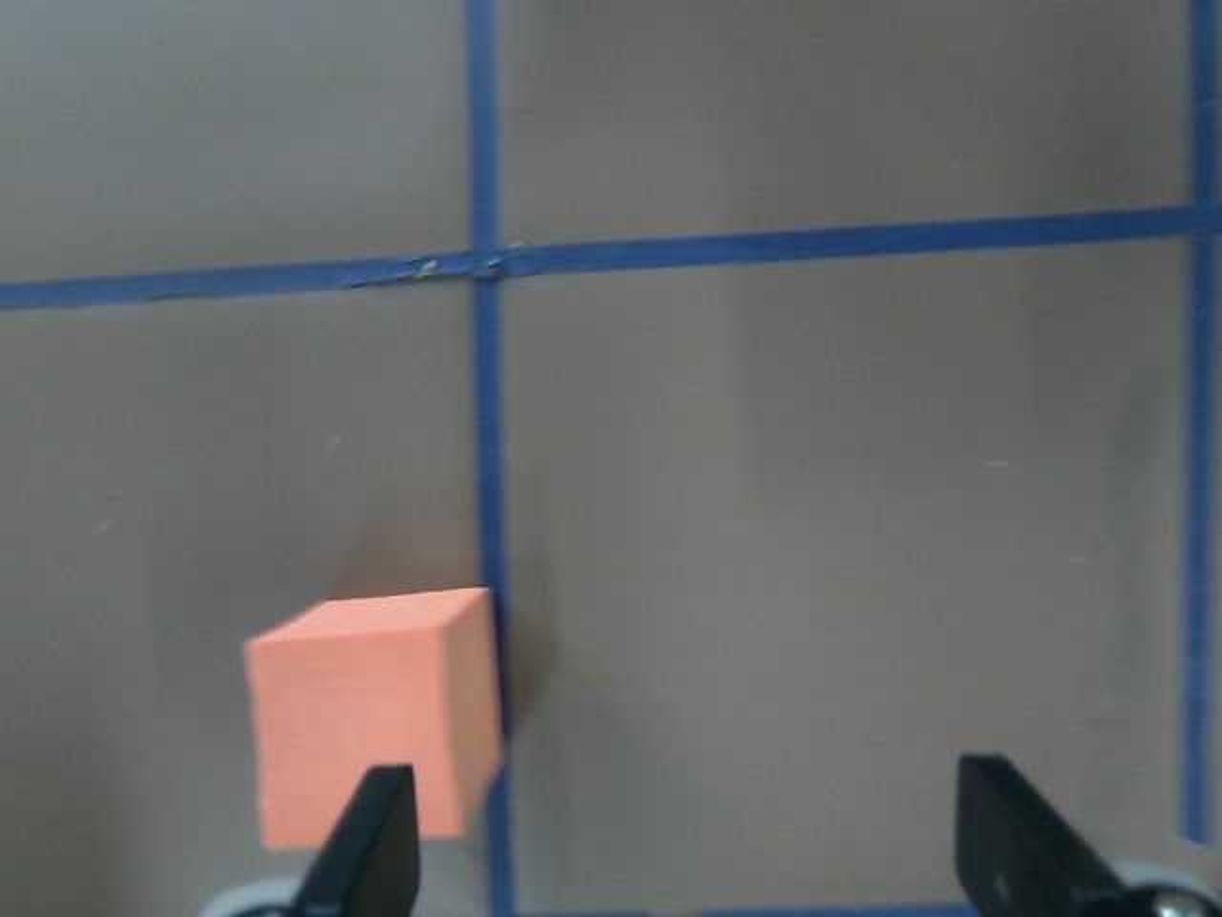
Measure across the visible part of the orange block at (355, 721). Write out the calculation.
Physical span ~ 8.4 cm
Opposite edges: (253, 731), (499, 709)
Apparent span = sqrt((499 - 253)**2 + (731 - 709)**2) = 247 px
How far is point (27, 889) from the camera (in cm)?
32.9
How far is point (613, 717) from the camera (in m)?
0.32
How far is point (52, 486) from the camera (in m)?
0.32
